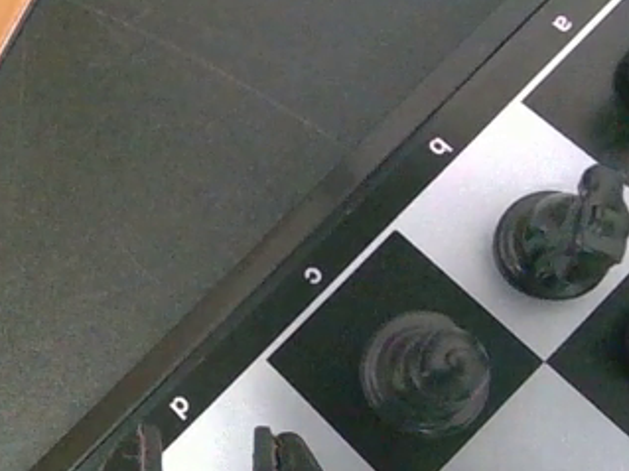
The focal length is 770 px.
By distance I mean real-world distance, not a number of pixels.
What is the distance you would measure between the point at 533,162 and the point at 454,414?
0.046 meters

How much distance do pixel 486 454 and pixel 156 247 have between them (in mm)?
70

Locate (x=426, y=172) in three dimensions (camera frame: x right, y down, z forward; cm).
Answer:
(1.9, -1.1, 13.9)

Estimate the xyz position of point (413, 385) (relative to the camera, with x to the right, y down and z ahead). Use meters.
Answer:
(0.014, 0.021, 0.115)

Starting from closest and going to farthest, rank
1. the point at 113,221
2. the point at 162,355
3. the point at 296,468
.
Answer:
the point at 296,468 < the point at 162,355 < the point at 113,221

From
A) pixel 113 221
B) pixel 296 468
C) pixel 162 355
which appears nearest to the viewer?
pixel 296 468

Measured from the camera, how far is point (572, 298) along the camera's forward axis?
5.24 inches

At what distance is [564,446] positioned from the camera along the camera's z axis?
0.128 m

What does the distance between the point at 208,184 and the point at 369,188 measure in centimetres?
3.5

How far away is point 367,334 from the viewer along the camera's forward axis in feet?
0.434

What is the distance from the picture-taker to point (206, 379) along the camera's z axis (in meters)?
0.131

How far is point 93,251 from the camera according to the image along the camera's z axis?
15.2cm

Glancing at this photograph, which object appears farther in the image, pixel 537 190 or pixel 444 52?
pixel 444 52

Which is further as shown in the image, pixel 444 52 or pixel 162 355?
pixel 444 52

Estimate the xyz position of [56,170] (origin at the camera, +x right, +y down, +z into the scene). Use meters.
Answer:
(-0.054, -0.014, 0.156)

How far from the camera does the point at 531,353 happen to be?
0.131 metres

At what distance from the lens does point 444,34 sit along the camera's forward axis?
0.161 m

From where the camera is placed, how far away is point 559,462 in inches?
5.02

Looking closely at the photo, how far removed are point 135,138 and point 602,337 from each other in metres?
0.094

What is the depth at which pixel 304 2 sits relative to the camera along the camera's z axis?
163 mm

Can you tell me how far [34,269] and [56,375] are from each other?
0.022 metres
